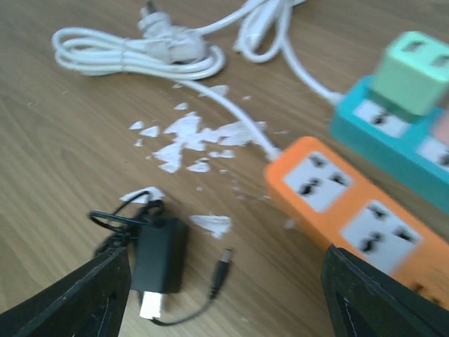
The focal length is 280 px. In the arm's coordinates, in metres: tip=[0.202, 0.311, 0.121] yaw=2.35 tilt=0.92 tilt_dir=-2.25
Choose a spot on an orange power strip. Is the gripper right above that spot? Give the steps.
Orange power strip: at (339, 207)
Spot straight below the gripper: (250, 282)
Error right in the image ≈ 0.061 m
Error up in the image ≈ 0.041 m
Image right, in the arm's axes = (cos(yaw), sin(yaw)) = (cos(2.35), sin(2.35)) = (-0.703, 0.711)
Image up, in the arm's axes = (-sin(yaw), cos(yaw)) = (-0.711, -0.703)
Move = error right * image right + error up * image up = 0.061 * (-0.703, 0.711) + 0.041 * (-0.711, -0.703) = (-0.072, 0.015) m
New position = tip + move = (0.202, 0.311) + (-0.072, 0.015) = (0.130, 0.326) m
Distance to move = sqrt((-0.072)^2 + 0.015^2) = 0.074 m
Lined up (within 0.02 m)? 0.074 >= 0.02, so no
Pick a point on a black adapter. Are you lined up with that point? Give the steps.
Black adapter: at (161, 245)
Spot straight below the gripper: (250, 282)
Error right in the image ≈ -0.055 m
Error up in the image ≈ 0.022 m
Image right, in the arm's axes = (cos(yaw), sin(yaw)) = (cos(2.35), sin(2.35)) = (-0.703, 0.711)
Image up, in the arm's axes = (-sin(yaw), cos(yaw)) = (-0.711, -0.703)
Move = error right * image right + error up * image up = -0.055 * (-0.703, 0.711) + 0.022 * (-0.711, -0.703) = (0.023, -0.055) m
New position = tip + move = (0.202, 0.311) + (0.023, -0.055) = (0.225, 0.256) m
Distance to move = sqrt(0.023^2 + (-0.055)^2) = 0.060 m
Lined up (within 0.02 m)? 0.060 >= 0.02, so no
